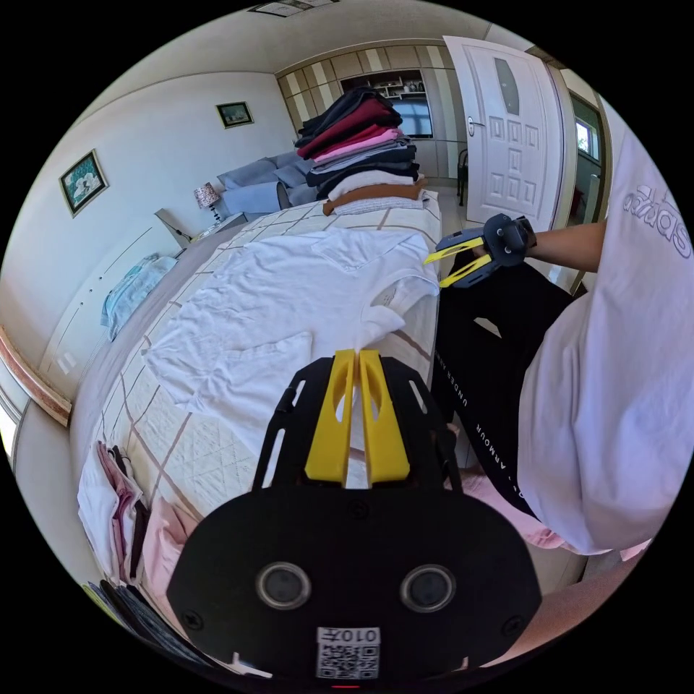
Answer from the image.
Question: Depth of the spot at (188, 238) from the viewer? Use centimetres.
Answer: approx. 167.5 centimetres

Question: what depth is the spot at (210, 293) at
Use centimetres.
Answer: approx. 59.2 centimetres

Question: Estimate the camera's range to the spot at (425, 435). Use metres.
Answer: approx. 0.071 metres

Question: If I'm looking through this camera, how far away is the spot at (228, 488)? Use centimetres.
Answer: approx. 22.2 centimetres

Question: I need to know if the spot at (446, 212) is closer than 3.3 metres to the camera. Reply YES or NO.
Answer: YES

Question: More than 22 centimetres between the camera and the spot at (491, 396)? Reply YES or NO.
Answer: YES

